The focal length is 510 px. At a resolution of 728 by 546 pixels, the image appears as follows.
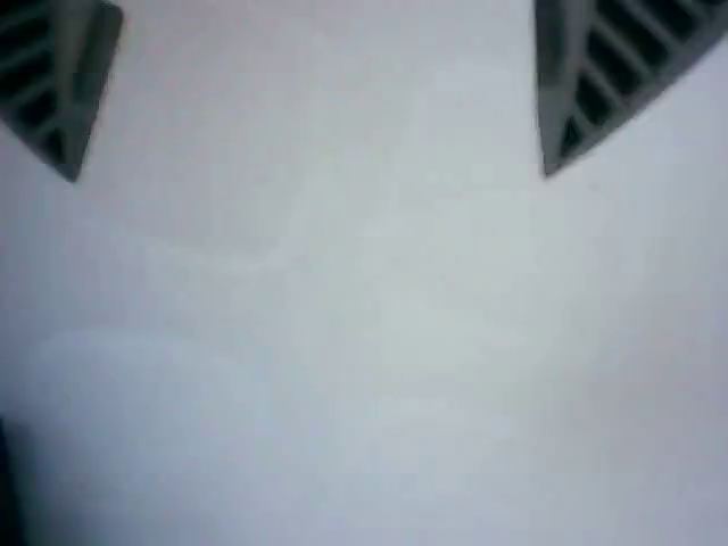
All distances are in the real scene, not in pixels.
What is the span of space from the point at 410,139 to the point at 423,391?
0.118 meters

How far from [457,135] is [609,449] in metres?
0.159

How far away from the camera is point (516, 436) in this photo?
23.1cm

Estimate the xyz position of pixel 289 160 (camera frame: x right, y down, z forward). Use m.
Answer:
(-0.035, -0.053, 0.243)

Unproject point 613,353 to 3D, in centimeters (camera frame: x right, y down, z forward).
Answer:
(11.5, 3.7, 23.6)

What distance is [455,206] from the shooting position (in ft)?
0.793

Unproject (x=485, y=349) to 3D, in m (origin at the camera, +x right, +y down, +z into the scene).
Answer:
(0.056, 0.035, 0.235)

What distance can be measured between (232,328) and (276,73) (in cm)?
12.3

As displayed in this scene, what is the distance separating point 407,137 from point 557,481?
0.562 ft

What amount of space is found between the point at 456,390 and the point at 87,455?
0.166 metres

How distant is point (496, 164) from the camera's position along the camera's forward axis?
24.4 centimetres

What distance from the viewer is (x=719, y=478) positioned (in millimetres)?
232

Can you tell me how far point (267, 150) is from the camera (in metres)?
0.243

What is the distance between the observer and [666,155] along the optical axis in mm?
246

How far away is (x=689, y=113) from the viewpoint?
248mm

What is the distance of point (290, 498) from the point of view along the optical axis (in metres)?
0.226

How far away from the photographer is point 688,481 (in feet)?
0.758

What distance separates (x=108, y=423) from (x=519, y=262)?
0.652ft
